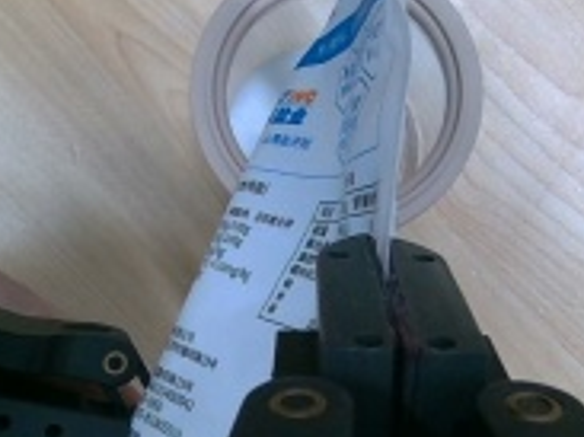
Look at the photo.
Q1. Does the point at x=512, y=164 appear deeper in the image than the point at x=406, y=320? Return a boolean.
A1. True

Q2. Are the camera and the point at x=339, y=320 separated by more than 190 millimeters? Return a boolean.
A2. False

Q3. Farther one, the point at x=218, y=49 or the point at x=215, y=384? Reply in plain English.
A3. Of the two, the point at x=218, y=49 and the point at x=215, y=384, the farther is the point at x=218, y=49.

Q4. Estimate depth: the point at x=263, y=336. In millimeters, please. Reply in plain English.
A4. Measured from the camera, the point at x=263, y=336 is 134 millimeters away.

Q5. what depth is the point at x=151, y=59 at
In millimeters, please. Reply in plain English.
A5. Looking through the camera, the point at x=151, y=59 is about 285 millimeters away.

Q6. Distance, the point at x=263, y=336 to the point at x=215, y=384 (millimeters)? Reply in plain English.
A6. distance from the point at x=263, y=336 to the point at x=215, y=384 is roughly 14 millimeters

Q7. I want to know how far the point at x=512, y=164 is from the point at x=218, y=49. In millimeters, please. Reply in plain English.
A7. A straight line from the point at x=512, y=164 to the point at x=218, y=49 would be 144 millimeters long.

